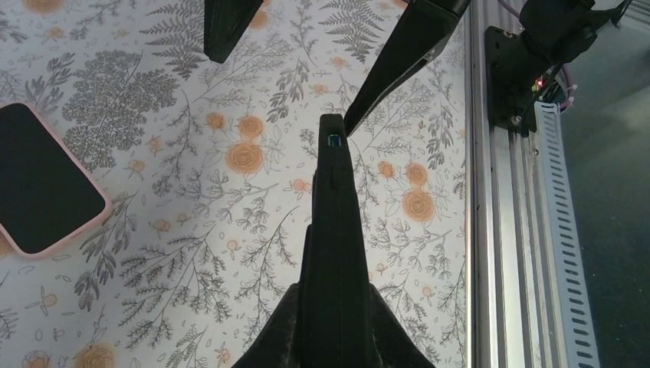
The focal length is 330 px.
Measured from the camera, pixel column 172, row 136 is 0.350 m away.
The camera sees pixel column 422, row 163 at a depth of 0.409 m.
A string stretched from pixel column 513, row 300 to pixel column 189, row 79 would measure 0.441 m.
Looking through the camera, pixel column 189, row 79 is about 0.384 m away.
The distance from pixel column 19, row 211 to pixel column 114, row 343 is 0.139 m.
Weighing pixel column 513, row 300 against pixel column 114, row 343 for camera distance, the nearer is pixel column 114, row 343.
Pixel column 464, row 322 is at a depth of 0.339 m.
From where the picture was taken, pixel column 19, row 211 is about 0.279 m away.
